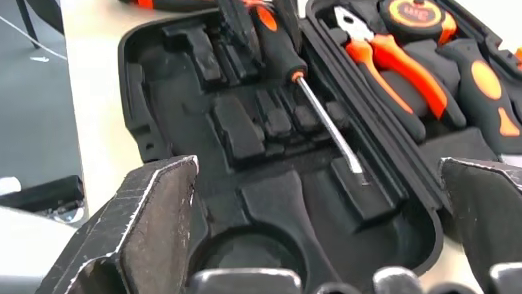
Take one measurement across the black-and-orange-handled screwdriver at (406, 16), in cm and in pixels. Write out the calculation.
Real span ≈ 6.1 cm
Edges: (381, 16), (452, 16)
Apparent span = 452 − 381 = 71 px
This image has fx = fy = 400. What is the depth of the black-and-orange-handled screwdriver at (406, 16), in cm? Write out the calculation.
Distance = focal length × real span ÷ apparent span = 400 × 6.1 ÷ 71 = 34.4 cm
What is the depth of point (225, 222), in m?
0.215
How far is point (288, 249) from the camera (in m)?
0.208
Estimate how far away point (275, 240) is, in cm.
21.1
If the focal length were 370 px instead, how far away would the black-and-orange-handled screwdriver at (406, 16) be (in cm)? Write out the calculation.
Distance = focal length × real span ÷ apparent span = 370 × 6.1 ÷ 71 = 31.8 cm
